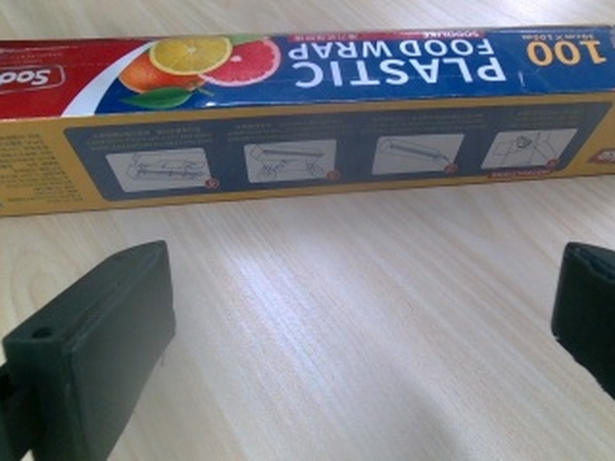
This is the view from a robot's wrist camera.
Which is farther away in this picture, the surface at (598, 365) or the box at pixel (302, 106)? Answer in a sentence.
My answer is the box at pixel (302, 106).
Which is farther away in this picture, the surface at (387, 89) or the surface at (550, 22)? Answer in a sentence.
My answer is the surface at (550, 22).
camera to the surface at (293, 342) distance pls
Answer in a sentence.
The camera is 15.3 centimeters from the surface at (293, 342).
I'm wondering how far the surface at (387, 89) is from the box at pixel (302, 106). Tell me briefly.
Estimated: 3.3 centimeters.
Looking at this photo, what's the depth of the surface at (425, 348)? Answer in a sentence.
The surface at (425, 348) sits about 15.2 centimeters away.
